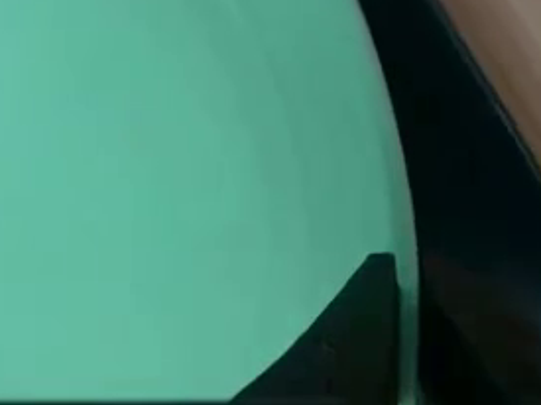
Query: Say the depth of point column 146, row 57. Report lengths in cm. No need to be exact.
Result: 15
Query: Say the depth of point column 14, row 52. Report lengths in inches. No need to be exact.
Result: 7
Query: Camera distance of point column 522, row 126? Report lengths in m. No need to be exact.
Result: 0.17
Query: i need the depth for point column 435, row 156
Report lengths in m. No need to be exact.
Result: 0.18
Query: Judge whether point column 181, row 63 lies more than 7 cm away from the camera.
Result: yes
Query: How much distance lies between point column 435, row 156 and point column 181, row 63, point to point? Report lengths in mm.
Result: 76
